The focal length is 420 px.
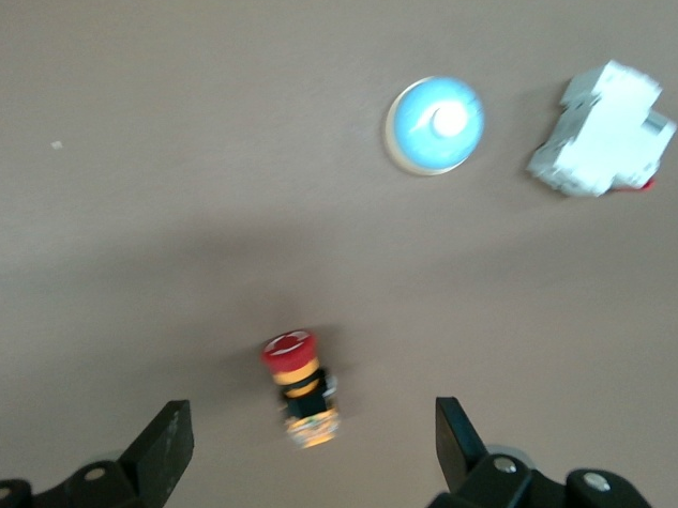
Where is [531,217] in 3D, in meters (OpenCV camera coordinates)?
(0.146, -0.028, 0.312)

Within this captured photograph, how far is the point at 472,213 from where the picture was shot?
308 mm

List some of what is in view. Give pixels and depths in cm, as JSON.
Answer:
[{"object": "white breaker", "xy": [600, 131], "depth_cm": 27.2}, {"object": "red-and-yellow push button", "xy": [301, 387], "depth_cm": 28.6}]

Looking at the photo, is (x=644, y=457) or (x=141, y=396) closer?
(x=141, y=396)

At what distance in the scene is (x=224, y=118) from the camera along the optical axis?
28.0cm

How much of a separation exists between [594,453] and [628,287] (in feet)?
0.482

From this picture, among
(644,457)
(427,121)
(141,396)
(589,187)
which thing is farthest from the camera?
(644,457)

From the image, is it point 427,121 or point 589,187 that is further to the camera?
point 589,187

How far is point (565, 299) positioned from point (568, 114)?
0.141 meters

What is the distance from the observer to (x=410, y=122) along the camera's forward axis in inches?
10.30

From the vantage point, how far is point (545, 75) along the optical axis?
0.297m

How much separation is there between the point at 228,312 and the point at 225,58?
0.574 ft

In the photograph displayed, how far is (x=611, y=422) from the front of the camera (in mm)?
347

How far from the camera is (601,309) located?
1.081 ft

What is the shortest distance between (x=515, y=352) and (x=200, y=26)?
1.082 ft

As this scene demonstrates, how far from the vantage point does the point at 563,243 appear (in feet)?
1.043

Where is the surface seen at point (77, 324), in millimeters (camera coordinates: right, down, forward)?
(-185, 50, 291)

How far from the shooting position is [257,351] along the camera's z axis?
0.307 m
